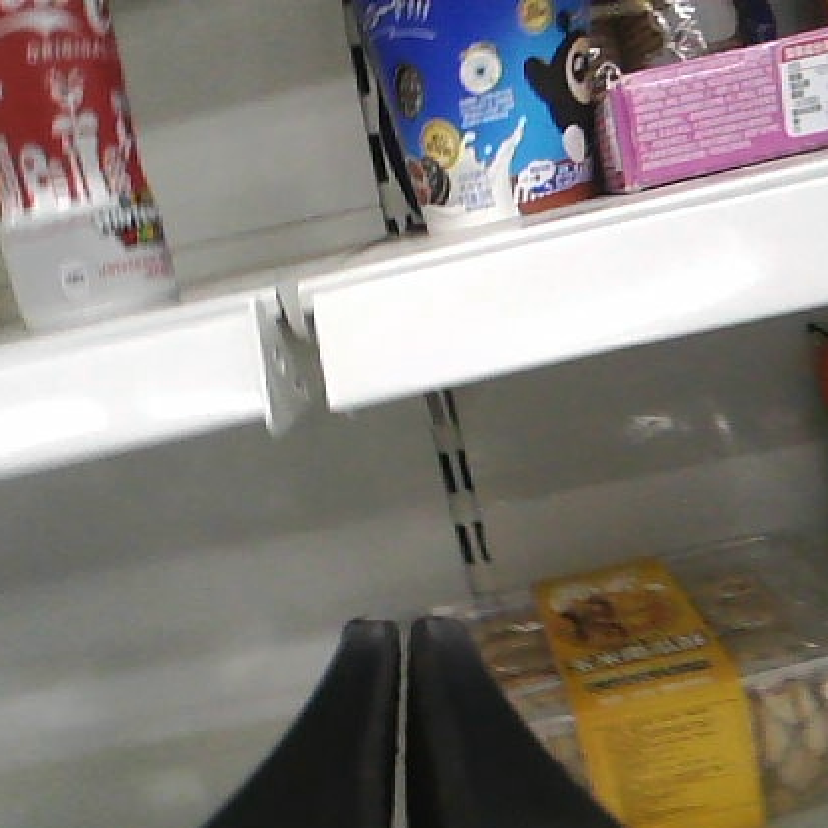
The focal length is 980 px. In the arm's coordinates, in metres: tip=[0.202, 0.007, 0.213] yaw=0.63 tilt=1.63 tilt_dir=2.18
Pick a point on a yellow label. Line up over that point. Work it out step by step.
Yellow label: pixel (660, 695)
Where the gripper would land: below the picture
Gap right in the picture ≈ 0.070 m
Gap up in the picture ≈ 0.263 m
Picture right, in the arm's axes = (cos(yaw), sin(yaw)) = (cos(0.63), sin(0.63)) = (0.808, 0.589)
Picture up, in the arm's axes = (-sin(yaw), cos(yaw)) = (-0.589, 0.808)
Move = gap right * picture right + gap up * picture up = 0.070 * (0.808, 0.589) + 0.263 * (-0.589, 0.808) = (-0.098, 0.254) m
Goal = tip + move = (0.202, 0.007) + (-0.098, 0.254) = (0.104, 0.261) m
Distance to move = sqrt((-0.098)^2 + 0.254^2) = 0.272 m
Lined up before moving (within 0.02 m)? 0.272 >= 0.02, so no
